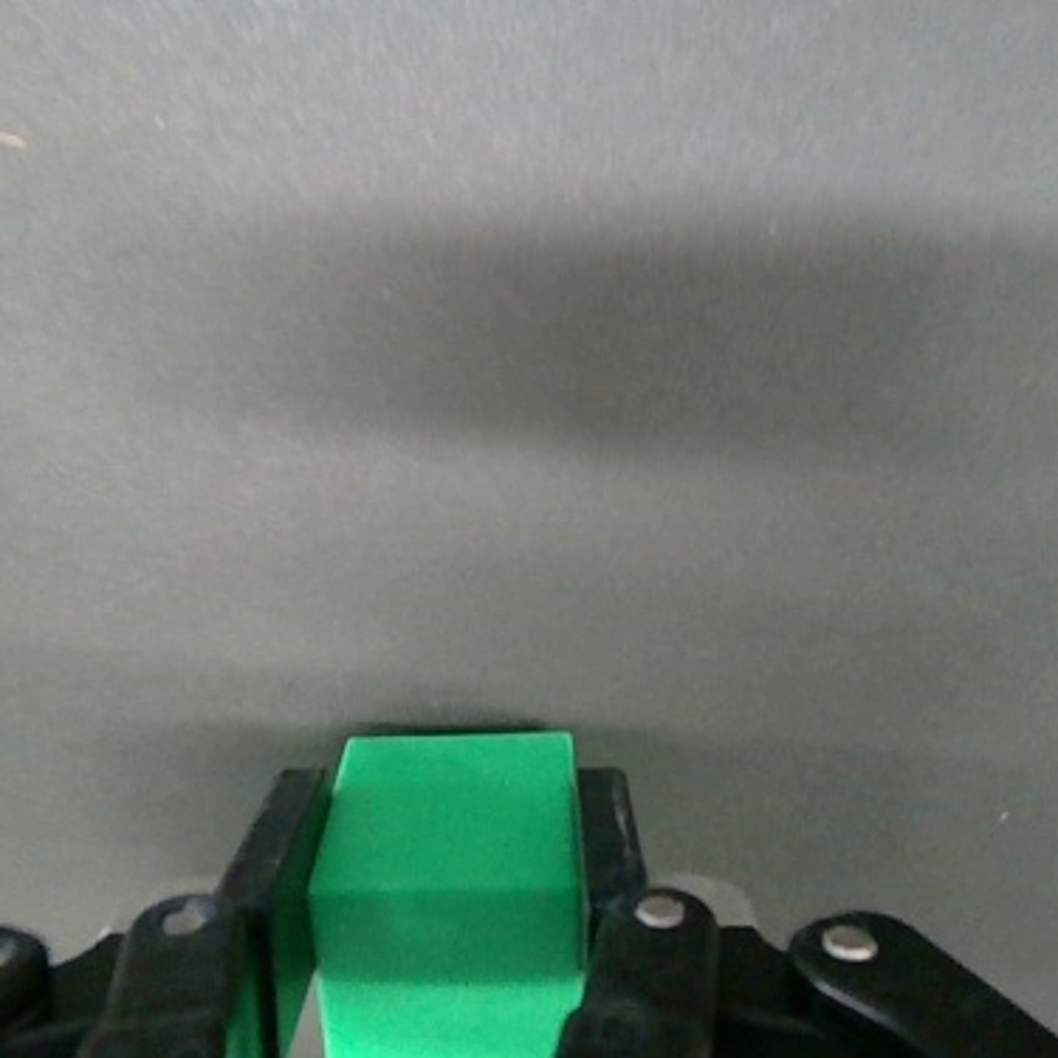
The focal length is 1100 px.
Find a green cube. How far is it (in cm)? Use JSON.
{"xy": [447, 876], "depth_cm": 13.0}
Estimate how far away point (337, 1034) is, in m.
0.13
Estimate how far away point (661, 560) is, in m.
0.16
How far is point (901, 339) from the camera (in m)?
0.15
